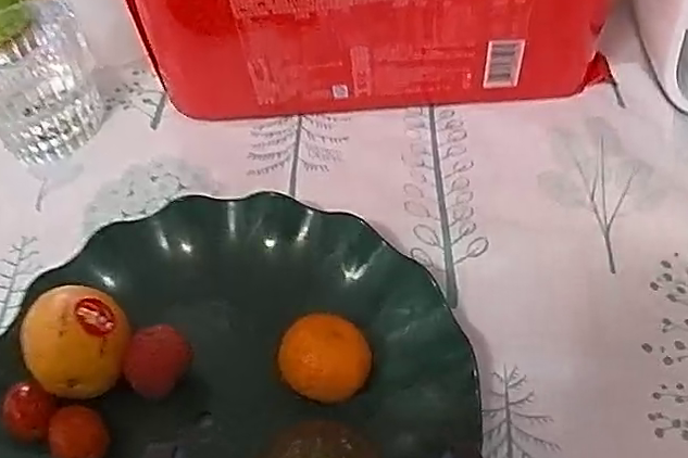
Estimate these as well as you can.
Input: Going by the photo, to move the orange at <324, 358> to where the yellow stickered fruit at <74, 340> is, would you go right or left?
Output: left
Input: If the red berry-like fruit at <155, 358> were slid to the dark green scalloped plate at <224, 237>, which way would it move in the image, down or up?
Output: up
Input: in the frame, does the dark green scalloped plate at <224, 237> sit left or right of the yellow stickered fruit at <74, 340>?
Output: right
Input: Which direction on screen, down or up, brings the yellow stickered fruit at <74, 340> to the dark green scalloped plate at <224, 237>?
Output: up
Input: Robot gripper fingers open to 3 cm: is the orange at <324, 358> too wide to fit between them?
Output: yes
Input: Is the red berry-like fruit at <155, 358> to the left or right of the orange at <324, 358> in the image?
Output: left
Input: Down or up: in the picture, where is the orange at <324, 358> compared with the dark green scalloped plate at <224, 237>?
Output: down
